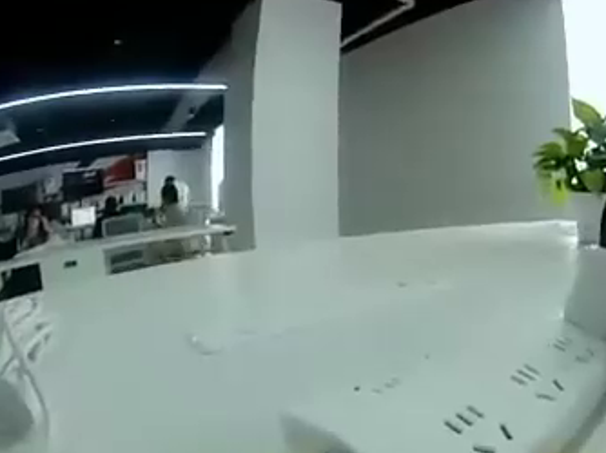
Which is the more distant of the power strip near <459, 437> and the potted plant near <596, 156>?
the potted plant
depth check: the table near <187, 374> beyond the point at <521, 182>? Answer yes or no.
no
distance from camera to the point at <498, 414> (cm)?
10.9 centimeters
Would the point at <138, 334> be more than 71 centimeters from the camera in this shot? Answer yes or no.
no
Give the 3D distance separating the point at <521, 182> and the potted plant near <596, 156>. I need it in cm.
170.2 centimeters
